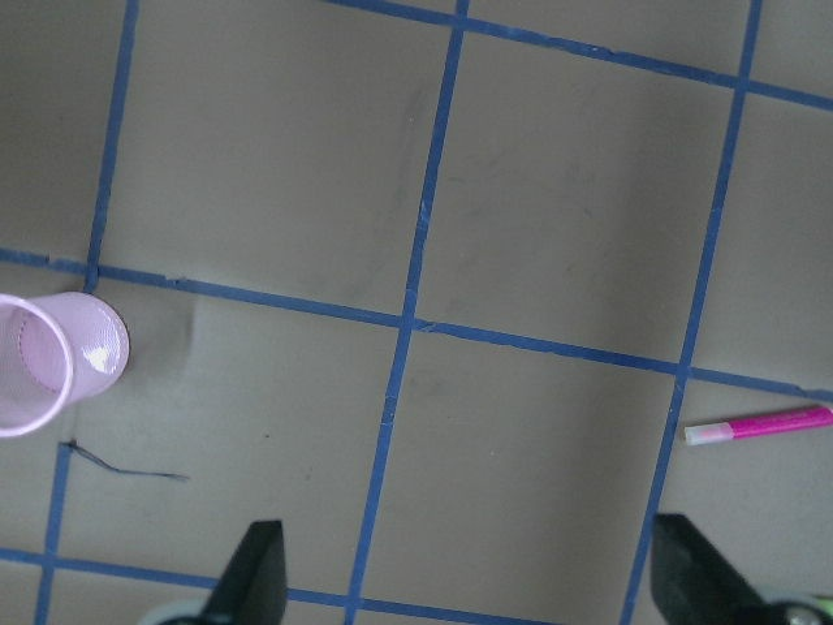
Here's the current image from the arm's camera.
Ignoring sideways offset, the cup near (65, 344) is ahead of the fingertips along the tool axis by 21.8 centimetres.
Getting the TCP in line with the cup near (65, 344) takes 23.2 centimetres left and 1.4 centimetres up.
